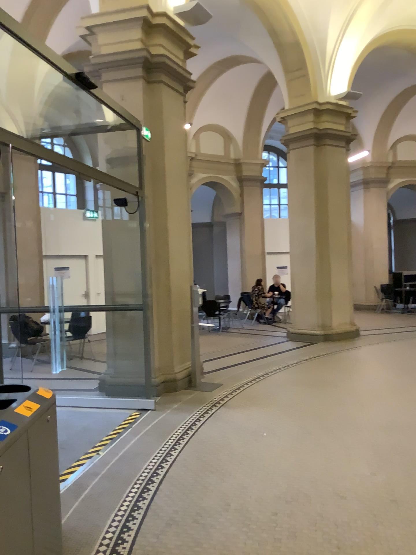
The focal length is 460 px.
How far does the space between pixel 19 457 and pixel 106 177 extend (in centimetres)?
323

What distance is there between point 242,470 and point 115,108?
358 centimetres

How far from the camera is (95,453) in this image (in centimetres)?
391

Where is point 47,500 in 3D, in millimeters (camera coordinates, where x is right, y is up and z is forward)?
(-678, -946, 1935)

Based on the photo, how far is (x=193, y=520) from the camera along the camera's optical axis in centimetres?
284

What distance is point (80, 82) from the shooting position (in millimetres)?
3955

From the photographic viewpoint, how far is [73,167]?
12.8 feet

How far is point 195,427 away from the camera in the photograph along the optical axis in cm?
447

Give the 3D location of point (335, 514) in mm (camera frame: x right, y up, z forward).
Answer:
(791, -1481, 2865)

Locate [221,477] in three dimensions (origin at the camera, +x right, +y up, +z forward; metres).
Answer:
(0.09, -1.48, 3.39)

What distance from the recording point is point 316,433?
4.20 m

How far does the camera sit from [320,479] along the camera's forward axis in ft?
10.9

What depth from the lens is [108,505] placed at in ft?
10.0

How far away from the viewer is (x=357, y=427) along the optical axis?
4344 millimetres
